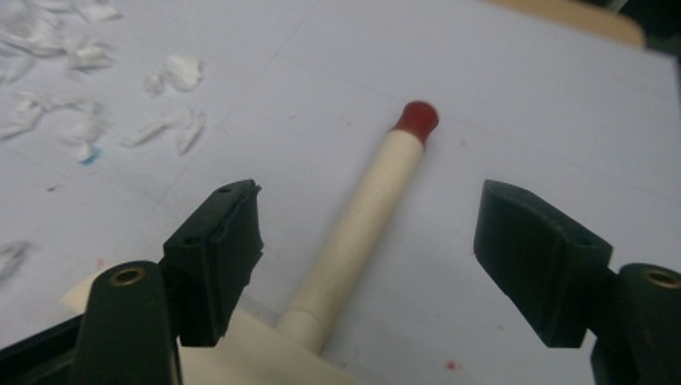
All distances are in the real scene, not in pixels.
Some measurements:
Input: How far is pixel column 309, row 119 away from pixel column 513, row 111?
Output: roughly 5.4 inches
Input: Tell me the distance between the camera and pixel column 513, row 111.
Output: roughly 9.2 inches
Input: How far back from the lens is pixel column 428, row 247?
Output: roughly 6.9 inches
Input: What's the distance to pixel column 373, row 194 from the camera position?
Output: roughly 7.0 inches
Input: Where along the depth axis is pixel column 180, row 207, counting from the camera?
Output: roughly 6.7 inches
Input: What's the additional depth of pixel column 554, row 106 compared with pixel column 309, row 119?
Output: roughly 1.2 inches
